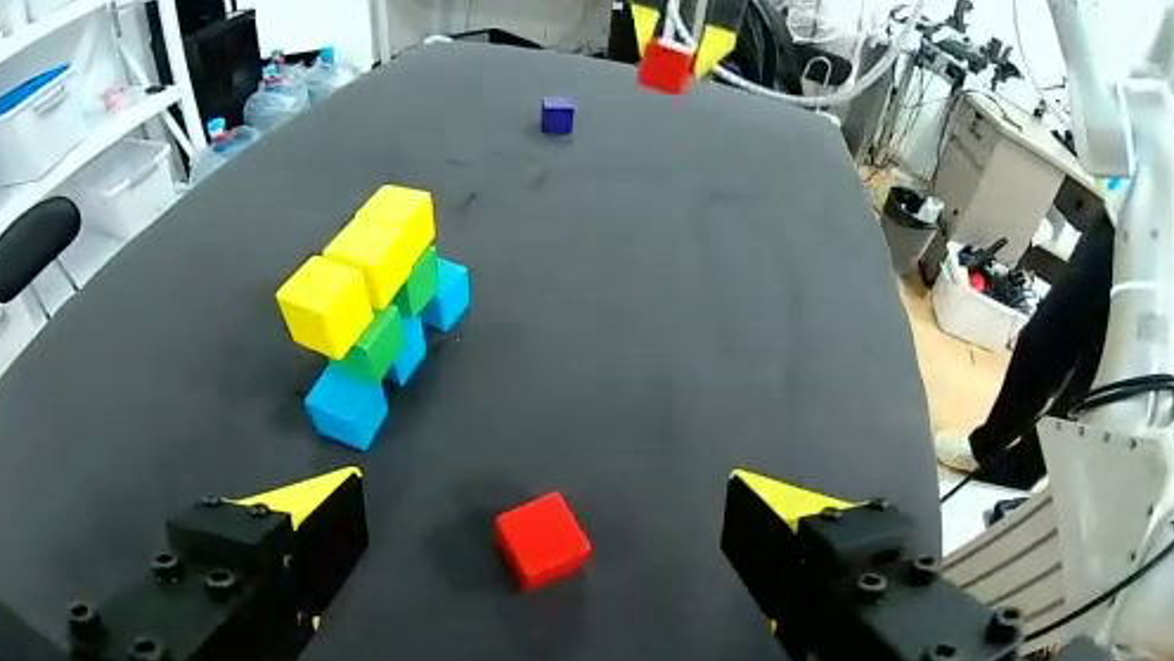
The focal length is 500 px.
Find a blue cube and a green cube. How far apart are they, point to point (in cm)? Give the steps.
Blue cube: pixel (349, 408), depth ≈ 22.6 cm
Green cube: pixel (375, 349), depth ≈ 22.7 cm
Gap across the image ≈ 3.3 cm
Depth gap = 22.7 − 22.6 = 0.1 cm
Distance = √(gap across the image² + depth gap²) = √(3.3² + 0.1²) = 3.3 cm
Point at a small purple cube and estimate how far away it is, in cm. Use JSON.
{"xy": [555, 107], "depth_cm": 49.5}
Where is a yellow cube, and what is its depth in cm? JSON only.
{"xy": [323, 302], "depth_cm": 19.6}
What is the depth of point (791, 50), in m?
1.182
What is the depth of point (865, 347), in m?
0.313
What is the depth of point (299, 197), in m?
0.410
